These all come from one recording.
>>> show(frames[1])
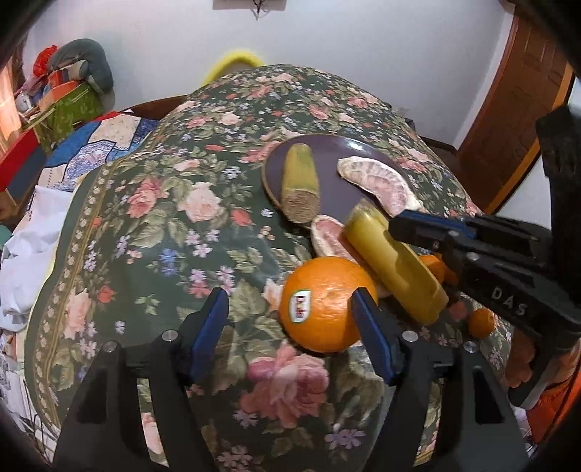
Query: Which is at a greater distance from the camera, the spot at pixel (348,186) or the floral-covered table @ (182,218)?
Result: spot at pixel (348,186)
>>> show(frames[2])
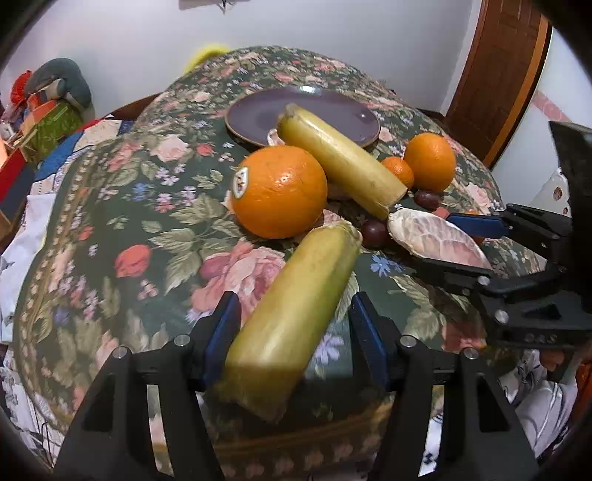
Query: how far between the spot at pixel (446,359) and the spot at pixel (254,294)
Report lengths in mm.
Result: 104
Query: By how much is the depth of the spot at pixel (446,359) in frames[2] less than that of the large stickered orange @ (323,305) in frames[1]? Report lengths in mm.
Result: 67
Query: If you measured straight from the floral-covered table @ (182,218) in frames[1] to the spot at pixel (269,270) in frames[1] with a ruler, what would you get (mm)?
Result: 97
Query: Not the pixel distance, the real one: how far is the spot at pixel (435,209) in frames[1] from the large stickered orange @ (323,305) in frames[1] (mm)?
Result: 253
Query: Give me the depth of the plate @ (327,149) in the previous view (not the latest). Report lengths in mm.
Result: 300
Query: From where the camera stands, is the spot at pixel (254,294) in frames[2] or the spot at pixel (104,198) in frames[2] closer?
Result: spot at pixel (254,294) in frames[2]
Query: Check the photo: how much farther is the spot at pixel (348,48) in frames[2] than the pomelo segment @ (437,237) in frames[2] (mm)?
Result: 1005
